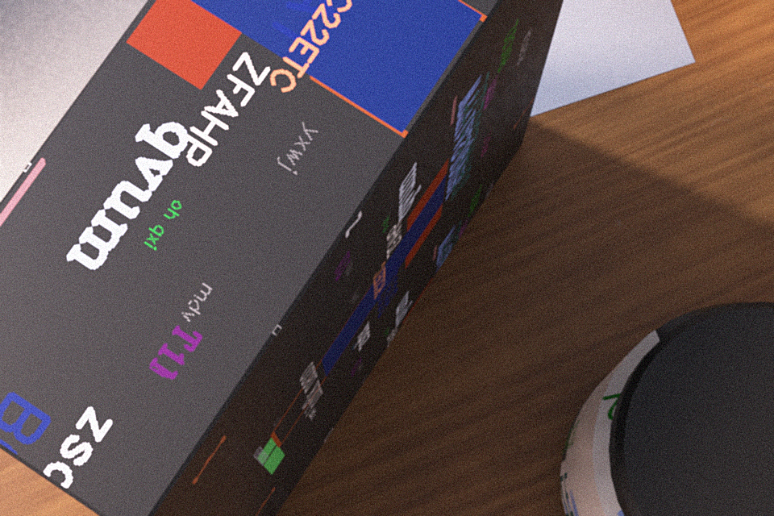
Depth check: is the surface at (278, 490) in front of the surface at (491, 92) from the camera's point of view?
no
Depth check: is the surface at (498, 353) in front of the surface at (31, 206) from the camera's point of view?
no
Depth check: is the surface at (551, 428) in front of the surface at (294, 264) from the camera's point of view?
no
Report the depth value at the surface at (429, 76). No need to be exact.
303 millimeters
